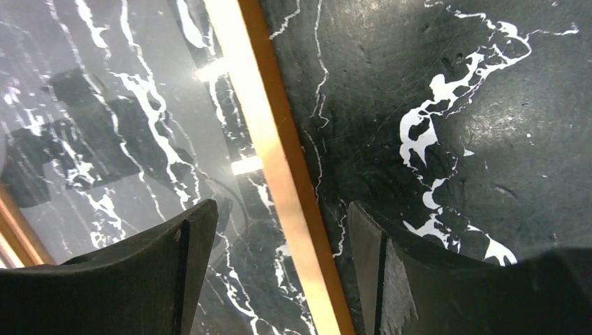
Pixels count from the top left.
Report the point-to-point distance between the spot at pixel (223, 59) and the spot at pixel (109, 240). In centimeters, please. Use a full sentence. The 3D distance between the spot at pixel (223, 59) and the spot at pixel (109, 240) comes to 21.0 centimetres.
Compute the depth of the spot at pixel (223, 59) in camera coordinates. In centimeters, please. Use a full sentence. The photo places the spot at pixel (223, 59) at a depth of 15.6 centimetres.
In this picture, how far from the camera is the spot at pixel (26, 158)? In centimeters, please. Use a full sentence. The scene depth at the spot at pixel (26, 158) is 26.5 centimetres.
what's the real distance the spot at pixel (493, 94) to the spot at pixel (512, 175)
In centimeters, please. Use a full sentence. The distance from the spot at pixel (493, 94) to the spot at pixel (512, 175) is 3.6 centimetres.
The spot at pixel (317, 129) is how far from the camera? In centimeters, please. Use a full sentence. The spot at pixel (317, 129) is at a depth of 15.2 centimetres.
